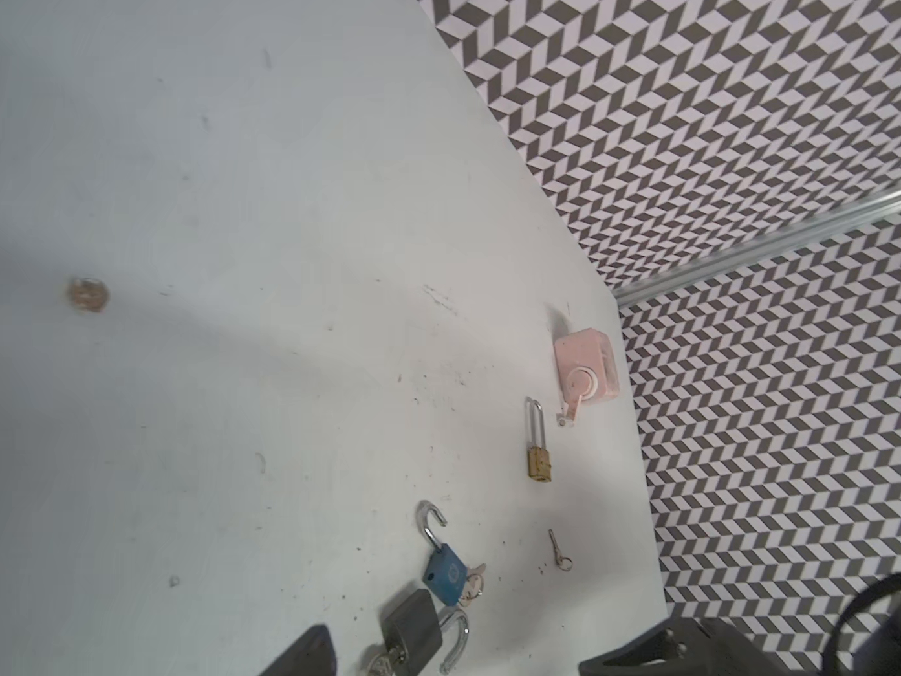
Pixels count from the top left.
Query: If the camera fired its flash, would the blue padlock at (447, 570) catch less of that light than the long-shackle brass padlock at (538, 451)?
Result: No.
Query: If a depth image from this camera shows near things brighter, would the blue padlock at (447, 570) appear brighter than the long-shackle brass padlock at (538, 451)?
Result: Yes.
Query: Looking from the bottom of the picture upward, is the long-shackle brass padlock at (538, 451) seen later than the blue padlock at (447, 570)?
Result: Yes.
